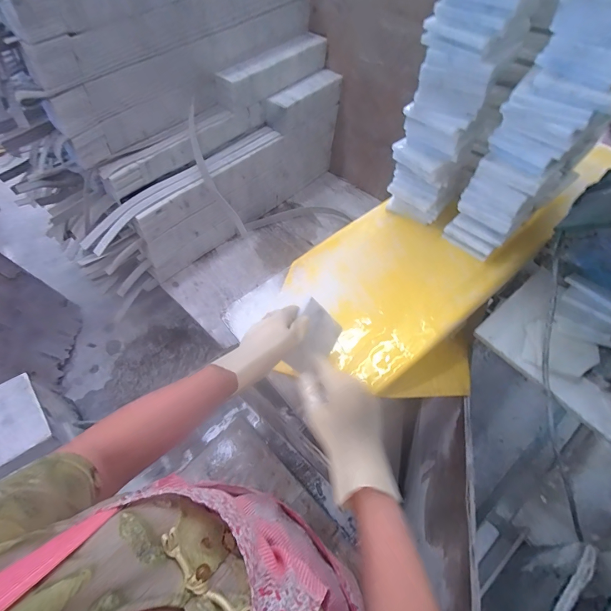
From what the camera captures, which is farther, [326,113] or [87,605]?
[326,113]

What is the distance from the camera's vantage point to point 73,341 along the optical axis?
148.6cm

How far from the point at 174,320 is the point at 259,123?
36.54 inches

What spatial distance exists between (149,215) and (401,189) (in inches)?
32.91

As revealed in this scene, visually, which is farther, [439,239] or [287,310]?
[439,239]

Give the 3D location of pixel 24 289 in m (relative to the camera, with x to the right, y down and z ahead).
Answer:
(-1.086, -0.061, 1.283)

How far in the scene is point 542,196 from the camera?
1.985 feet

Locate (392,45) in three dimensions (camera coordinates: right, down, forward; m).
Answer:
(0.317, -0.949, 1.211)

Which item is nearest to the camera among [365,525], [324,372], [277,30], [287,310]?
[365,525]

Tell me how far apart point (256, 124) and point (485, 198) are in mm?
1059

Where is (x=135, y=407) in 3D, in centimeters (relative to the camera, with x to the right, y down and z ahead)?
(-18.7, 11.3, 36.7)

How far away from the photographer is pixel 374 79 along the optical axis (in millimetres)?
1328

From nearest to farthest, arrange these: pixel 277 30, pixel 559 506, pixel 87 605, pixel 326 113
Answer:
pixel 87 605 → pixel 559 506 → pixel 277 30 → pixel 326 113

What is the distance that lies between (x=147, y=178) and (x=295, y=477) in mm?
1175

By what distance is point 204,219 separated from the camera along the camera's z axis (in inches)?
51.27

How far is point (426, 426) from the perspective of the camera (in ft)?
3.103

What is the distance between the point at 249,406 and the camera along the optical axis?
1.288 meters

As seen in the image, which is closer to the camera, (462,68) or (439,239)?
(462,68)

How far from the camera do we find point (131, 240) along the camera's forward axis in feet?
3.897

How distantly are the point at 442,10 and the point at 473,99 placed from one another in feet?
0.405

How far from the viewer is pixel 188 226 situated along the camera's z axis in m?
1.257

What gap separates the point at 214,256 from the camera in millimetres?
1429

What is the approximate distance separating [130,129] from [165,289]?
1.887ft
